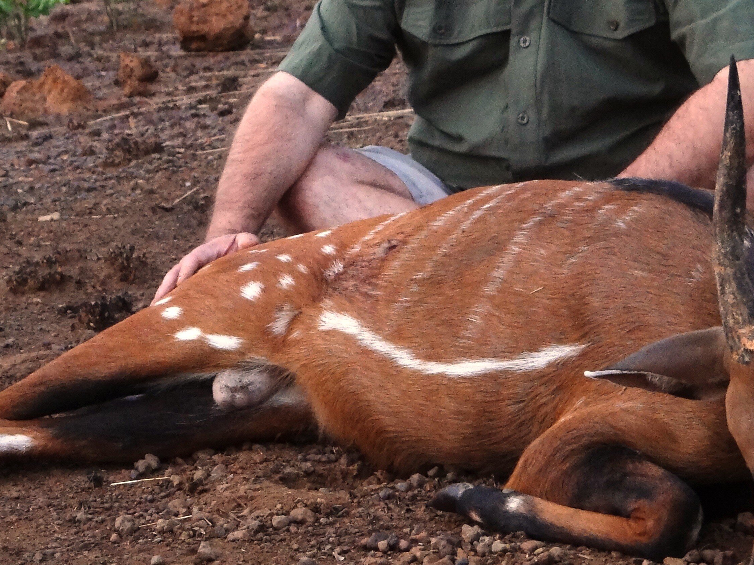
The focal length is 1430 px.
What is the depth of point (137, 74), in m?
8.71
